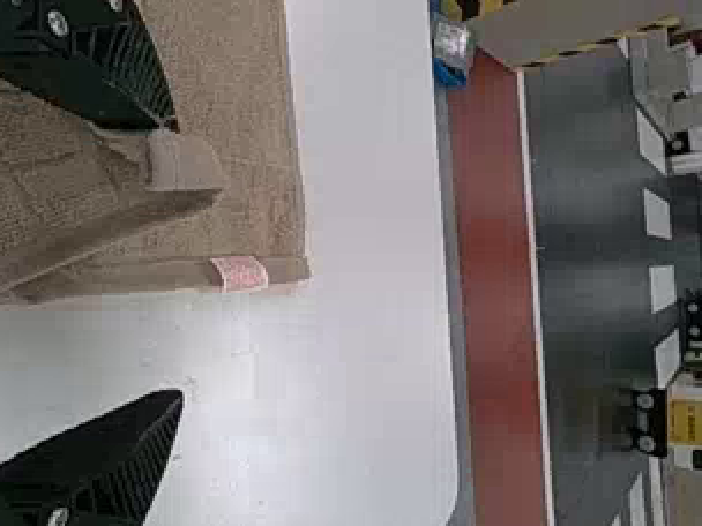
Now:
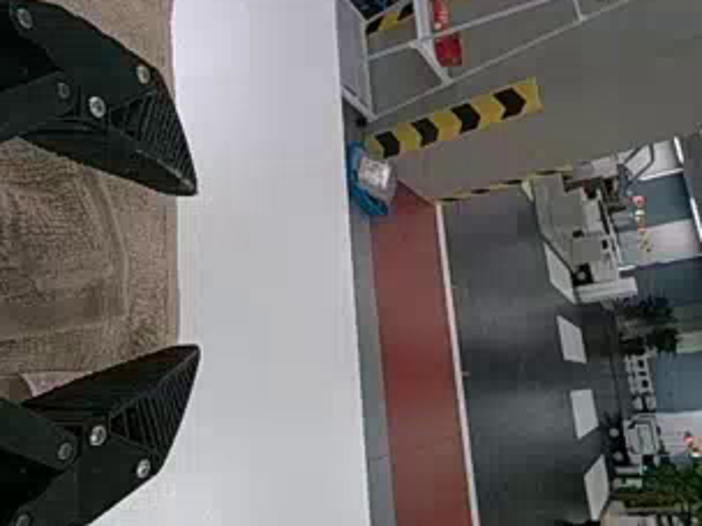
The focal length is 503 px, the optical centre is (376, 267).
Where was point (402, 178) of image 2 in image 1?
[482, 44]
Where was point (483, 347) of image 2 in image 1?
[560, 221]
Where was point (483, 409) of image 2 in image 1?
[556, 282]
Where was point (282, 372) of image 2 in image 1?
[381, 253]
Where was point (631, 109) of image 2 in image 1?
out of view
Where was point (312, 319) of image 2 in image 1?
[404, 207]
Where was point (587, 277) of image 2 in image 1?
[684, 146]
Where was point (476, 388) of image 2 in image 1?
[551, 261]
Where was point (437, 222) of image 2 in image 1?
[518, 91]
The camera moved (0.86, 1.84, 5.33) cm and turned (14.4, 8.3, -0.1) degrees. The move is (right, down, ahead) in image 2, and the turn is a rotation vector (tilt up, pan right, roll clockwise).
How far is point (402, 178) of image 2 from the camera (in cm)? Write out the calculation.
In image 1: (482, 44)
Lens distortion: small
With the camera's turn undone = (482, 44) rotated by (-14.4, -8.3, 0.1) degrees = (403, 186)
Disparity in y = 186 − 178 = 8 px, too small to triangulate
Estimated depth ≈ 261.7 cm
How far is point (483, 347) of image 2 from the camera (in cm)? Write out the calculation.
In image 1: (560, 221)
Lens distortion: small
With the camera's turn undone = (560, 221) rotated by (-14.4, -8.3, 0.1) degrees = (482, 348)
Disparity in x = 482 − 483 = -1 px, too small to triangulate
Estimated depth ≈ 345.2 cm
